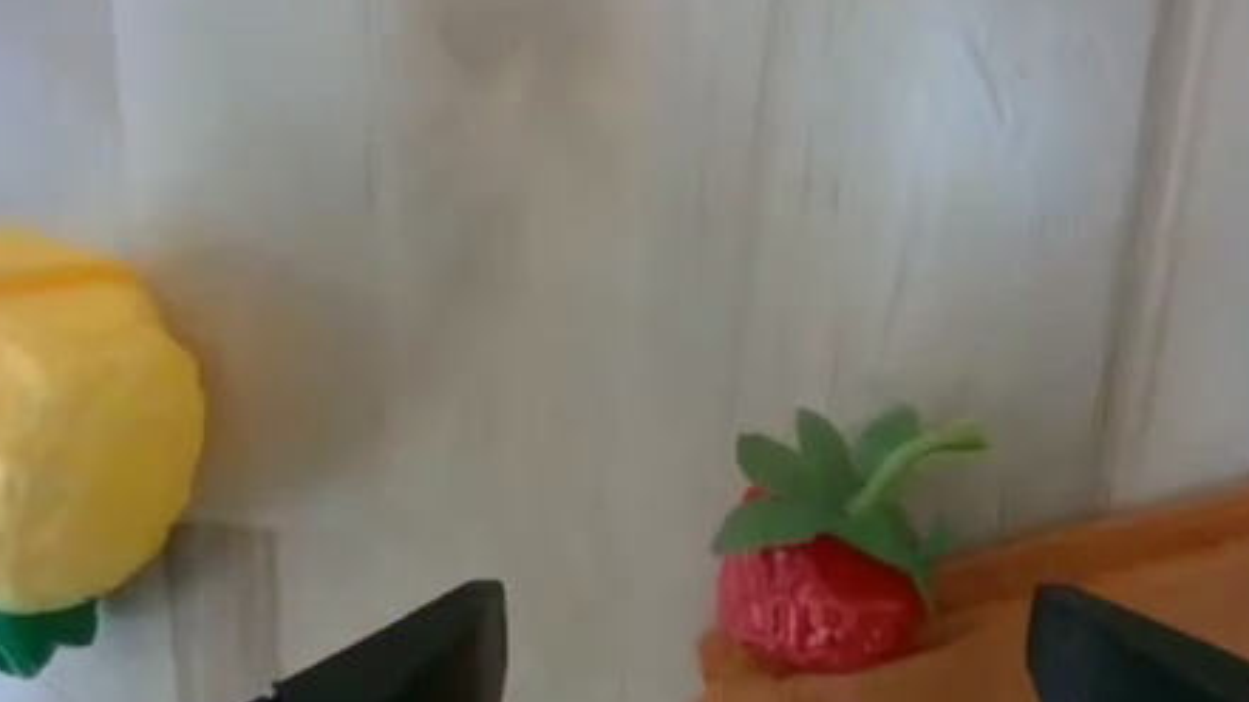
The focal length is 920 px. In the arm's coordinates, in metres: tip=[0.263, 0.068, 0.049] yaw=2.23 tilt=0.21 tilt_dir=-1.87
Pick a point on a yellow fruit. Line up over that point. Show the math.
Yellow fruit: at (15, 426)
Going straight down, the gripper lands at: (777, 567)
Error right in the image ≈ -0.101 m
Error up in the image ≈ 0.021 m
Image right, in the arm's axes = (cos(yaw), sin(yaw)) = (cos(2.23), sin(2.23)) = (-0.612, 0.790)
Image up, in the arm's axes = (-sin(yaw), cos(yaw)) = (-0.790, -0.612)
Move = error right · image right + error up · image up = -0.101 · (-0.612, 0.790) + 0.021 · (-0.790, -0.612) = (0.045, -0.093) m
Goal = tip + move = (0.263, 0.068) + (0.045, -0.093) = (0.308, -0.025) m
Length of the move = √(0.045² + (-0.093)²) = 0.103 m
Lined up already (within 0.02 m)? 0.103 ≥ 0.02, so no
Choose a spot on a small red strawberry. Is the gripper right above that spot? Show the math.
Small red strawberry: at (822, 593)
Going straight down, the gripper lands at: (777, 567)
Error right in the image ≈ 0.006 m
Error up in the image ≈ -0.003 m
Image right, in the arm's axes = (cos(yaw), sin(yaw)) = (cos(2.23), sin(2.23)) = (-0.612, 0.790)
Image up, in the arm's axes = (-sin(yaw), cos(yaw)) = (-0.790, -0.612)
Move = error right · image right + error up · image up = 0.006 · (-0.612, 0.790) + (-0.003) · (-0.790, -0.612) = (-0.001, 0.007) m
Goal = tip + move = (0.263, 0.068) + (-0.001, 0.007) = (0.262, 0.075) m
Length of the move = √((-0.001)² + 0.007²) = 0.007 m
Lined up (within 0.02 m)? 0.007 < 0.02, so yes
